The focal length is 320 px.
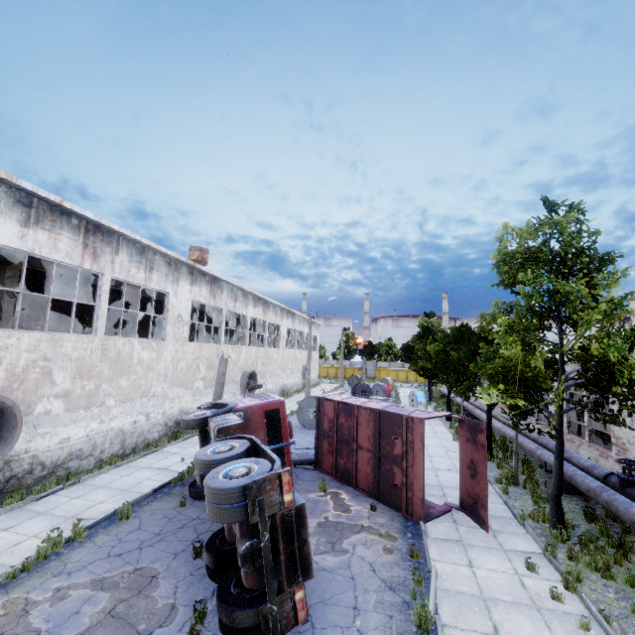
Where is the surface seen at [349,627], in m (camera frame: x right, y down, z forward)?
(0.60, 5.73, 5.87)

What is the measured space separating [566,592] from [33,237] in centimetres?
1775

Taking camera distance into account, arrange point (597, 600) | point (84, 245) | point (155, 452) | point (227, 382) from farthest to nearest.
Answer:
1. point (227, 382)
2. point (155, 452)
3. point (84, 245)
4. point (597, 600)

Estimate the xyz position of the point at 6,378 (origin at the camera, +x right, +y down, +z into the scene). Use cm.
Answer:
(-977, 192, 998)

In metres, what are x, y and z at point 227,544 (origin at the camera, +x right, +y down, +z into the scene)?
(-2.08, 5.26, 7.36)

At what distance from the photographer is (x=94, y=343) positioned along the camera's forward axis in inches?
509

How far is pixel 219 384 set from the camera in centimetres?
1346

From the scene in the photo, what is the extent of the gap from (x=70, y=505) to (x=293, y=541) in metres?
8.60

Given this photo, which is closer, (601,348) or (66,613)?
(66,613)

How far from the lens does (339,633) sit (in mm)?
5738

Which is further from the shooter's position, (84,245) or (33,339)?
(84,245)

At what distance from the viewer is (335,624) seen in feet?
19.4

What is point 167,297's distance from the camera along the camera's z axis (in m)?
17.3

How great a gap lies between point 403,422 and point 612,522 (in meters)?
7.34

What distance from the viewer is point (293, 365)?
39062mm

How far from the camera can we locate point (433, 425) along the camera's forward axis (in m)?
23.9

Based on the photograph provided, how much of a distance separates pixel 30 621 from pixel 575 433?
95.1 ft

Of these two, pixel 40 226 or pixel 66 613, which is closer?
pixel 66 613

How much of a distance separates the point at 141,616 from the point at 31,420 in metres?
8.19

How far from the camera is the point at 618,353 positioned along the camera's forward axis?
8.27 m

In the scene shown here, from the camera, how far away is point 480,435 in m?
9.55

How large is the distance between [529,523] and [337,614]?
7.27 m

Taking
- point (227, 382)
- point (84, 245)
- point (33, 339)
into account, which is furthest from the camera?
point (227, 382)
